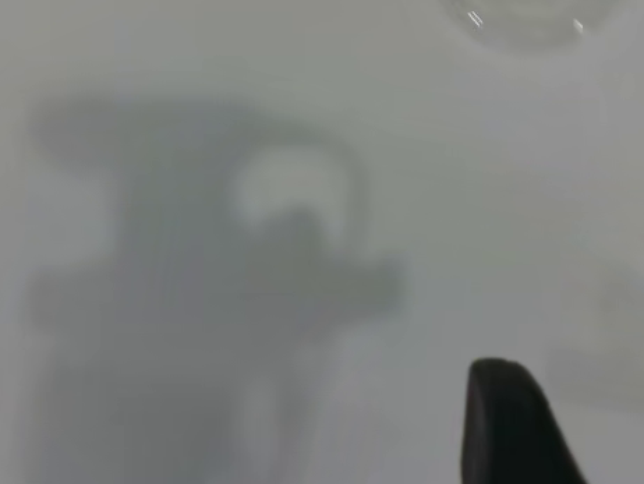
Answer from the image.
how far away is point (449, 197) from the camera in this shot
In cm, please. 38.3 centimeters
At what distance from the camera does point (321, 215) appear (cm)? 37.6 centimeters
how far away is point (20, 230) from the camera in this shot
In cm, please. 35.9 centimeters
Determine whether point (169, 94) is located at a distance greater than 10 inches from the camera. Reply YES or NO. YES
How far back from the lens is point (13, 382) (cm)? 36.4 centimeters
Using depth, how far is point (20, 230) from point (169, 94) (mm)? 85 millimeters
